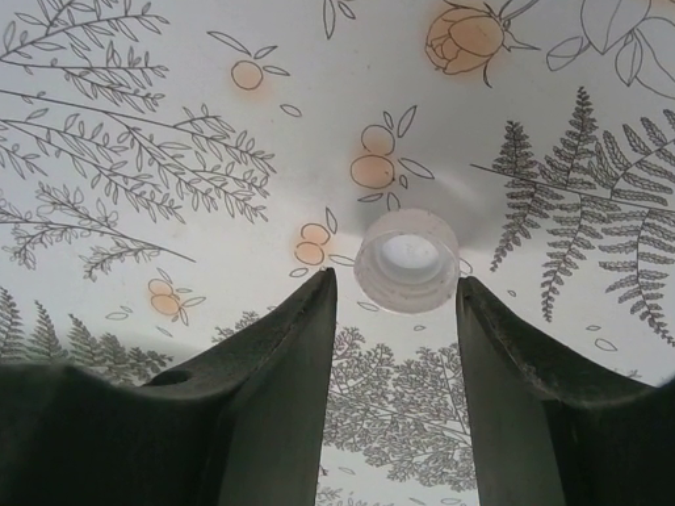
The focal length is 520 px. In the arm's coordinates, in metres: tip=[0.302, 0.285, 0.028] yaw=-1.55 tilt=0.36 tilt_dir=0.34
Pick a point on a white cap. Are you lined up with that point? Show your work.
White cap: at (409, 260)
Where the gripper would land: (395, 283)
Offset right in the picture ~ 0.003 m
Offset up in the picture ~ 0.005 m
Picture right, in the arm's axes = (cos(yaw), sin(yaw)) = (cos(-1.55), sin(-1.55)) = (0.021, -1.000)
Picture up, in the arm's axes = (-sin(yaw), cos(yaw)) = (1.000, 0.021)
Move = offset right * picture right + offset up * picture up = 0.003 * (0.021, -1.000) + 0.005 * (1.000, 0.021) = (0.005, -0.003) m
New position = tip + move = (0.302, 0.285) + (0.005, -0.003) = (0.307, 0.282) m
Length of the move = sqrt(0.005**2 + (-0.003)**2) = 0.006 m
Lined up (within 0.02 m)? 0.006 < 0.02, so yes
